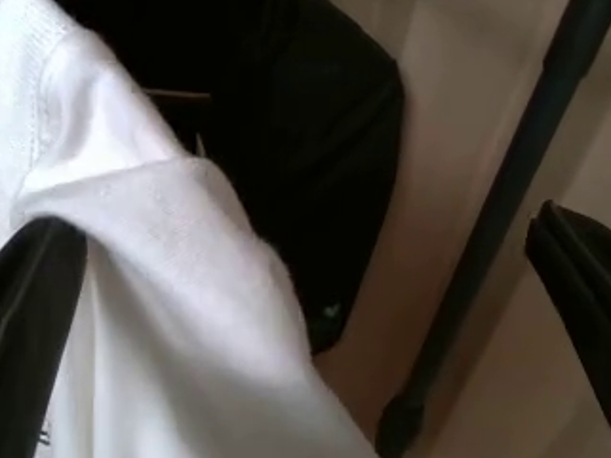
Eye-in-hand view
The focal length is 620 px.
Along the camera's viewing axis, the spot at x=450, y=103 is 65.8 cm out.
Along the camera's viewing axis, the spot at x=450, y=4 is 60.7 cm out.
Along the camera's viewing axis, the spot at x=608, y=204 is 57.5 cm out.
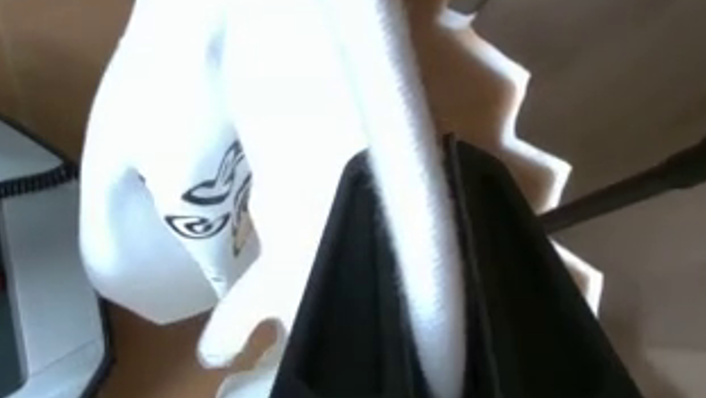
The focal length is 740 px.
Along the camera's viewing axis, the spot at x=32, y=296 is 87.5 cm out.
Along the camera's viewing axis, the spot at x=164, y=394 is 107.7 cm out.
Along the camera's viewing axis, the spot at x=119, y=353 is 107.3 cm out.
